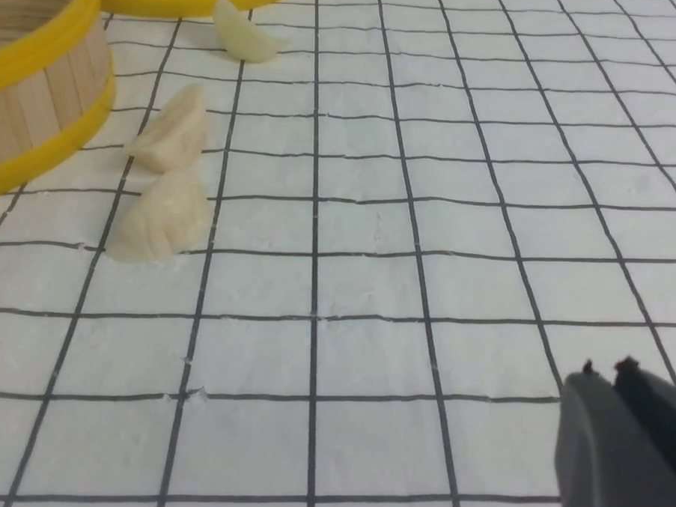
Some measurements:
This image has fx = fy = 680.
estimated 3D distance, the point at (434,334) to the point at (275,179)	124 millimeters
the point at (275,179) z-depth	348 millimeters
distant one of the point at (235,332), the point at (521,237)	The point at (521,237)
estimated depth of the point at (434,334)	277 millimeters
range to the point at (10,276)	288 millimeters
